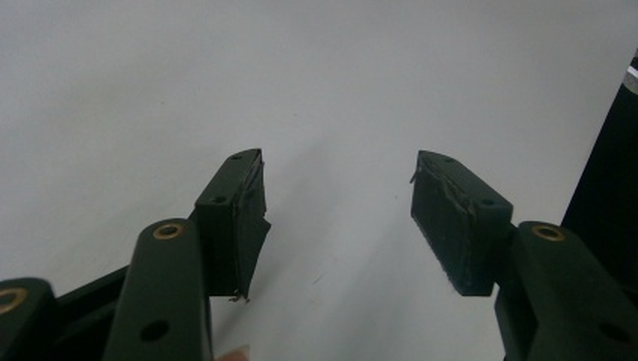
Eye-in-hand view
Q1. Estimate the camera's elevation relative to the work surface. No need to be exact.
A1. Approx. 14 cm

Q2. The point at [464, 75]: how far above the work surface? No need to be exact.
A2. Approx. 0 cm

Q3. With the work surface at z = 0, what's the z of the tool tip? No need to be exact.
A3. Approx. 4 cm

